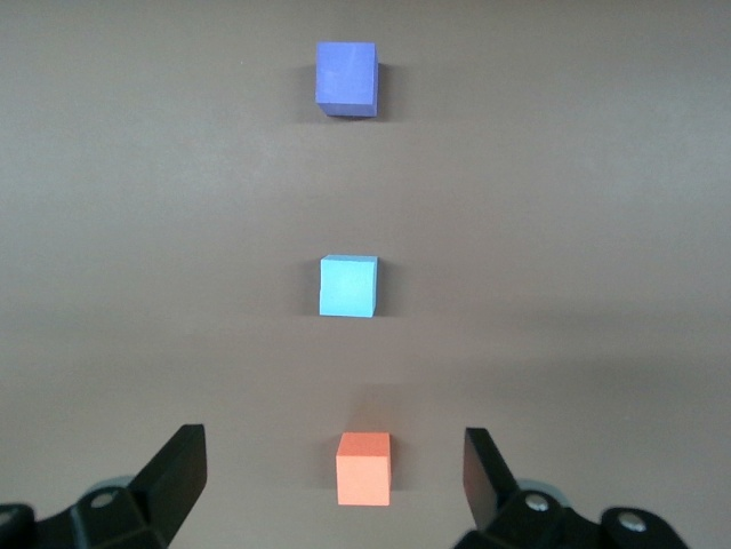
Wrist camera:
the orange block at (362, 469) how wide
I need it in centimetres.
About 6.5 centimetres.
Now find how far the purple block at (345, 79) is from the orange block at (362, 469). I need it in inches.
About 17.1 inches.
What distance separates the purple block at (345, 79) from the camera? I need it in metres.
About 0.452 metres.
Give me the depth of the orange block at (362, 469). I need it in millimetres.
About 520 millimetres.
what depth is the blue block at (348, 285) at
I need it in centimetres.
About 47.6 centimetres.
